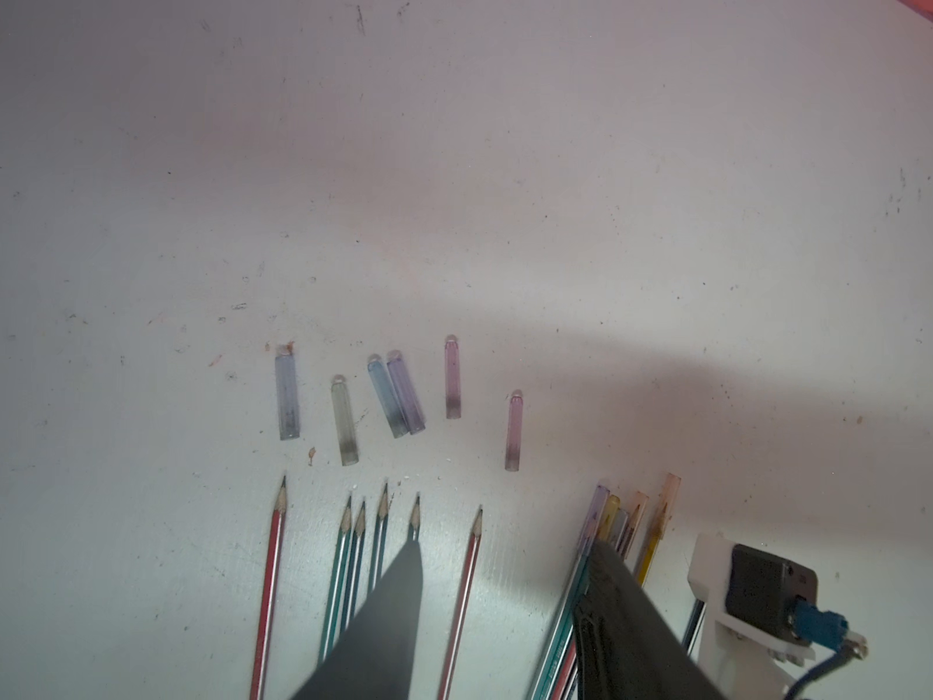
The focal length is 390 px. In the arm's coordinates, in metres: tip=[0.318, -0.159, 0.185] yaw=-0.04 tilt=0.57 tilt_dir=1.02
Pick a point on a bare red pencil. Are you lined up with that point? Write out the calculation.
Bare red pencil: pixel (279, 508)
Going straight down, the gripper lands at: (427, 431)
Offset right in the picture ~ -0.088 m
Offset up in the picture ~ -0.038 m
Picture right, in the arm's axes = (cos(yaw), sin(yaw)) = (cos(-0.04), sin(-0.04)) = (0.999, -0.040)
Picture up, in the arm's axes = (-sin(yaw), cos(yaw)) = (0.040, 0.999)
Move = offset right * picture right + offset up * picture up = -0.088 * (0.999, -0.040) + (-0.038) * (0.040, 0.999) = (-0.089, -0.034) m
Target = tip + move = (0.318, -0.159) + (-0.089, -0.034) = (0.229, -0.193) m
Distance to move = sqrt((-0.089)**2 + (-0.034)**2) = 0.095 m
Lined up (within 0.02 m)? 0.095 >= 0.02, so no
